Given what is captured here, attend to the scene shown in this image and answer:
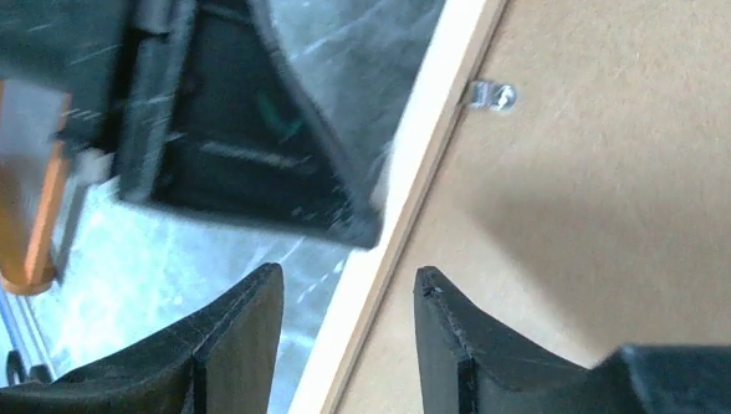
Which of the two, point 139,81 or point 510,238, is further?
point 510,238

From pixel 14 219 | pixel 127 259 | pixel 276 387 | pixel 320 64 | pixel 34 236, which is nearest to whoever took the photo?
pixel 320 64

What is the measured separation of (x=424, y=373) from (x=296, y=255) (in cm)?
14.3

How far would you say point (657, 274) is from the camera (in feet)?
0.469

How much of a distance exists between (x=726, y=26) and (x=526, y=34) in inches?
2.09

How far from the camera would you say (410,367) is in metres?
0.201

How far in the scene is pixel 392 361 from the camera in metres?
0.208

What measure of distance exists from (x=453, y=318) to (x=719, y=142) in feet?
0.283

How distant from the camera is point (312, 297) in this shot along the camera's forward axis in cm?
25.1

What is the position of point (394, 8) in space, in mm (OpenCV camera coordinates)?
(12, -78, 212)

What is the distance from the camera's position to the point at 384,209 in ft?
0.637

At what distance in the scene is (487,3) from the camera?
165 millimetres

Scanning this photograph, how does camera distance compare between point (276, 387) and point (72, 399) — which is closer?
point (72, 399)

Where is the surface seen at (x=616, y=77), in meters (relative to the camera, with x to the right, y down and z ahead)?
(0.069, -0.036, 0.148)

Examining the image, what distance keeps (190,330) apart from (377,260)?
0.355ft

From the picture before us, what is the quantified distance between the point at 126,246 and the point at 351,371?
0.231 m

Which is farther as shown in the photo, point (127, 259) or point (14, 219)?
point (14, 219)

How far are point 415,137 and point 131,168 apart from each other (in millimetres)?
90

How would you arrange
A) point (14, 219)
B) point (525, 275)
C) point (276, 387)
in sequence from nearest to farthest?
point (525, 275), point (276, 387), point (14, 219)

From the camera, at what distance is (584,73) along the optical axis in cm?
15.4

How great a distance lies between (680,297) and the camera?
5.48 inches

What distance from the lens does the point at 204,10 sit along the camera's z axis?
0.513ft

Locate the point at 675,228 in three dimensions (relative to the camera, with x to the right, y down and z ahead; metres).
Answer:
(0.081, 0.006, 0.139)
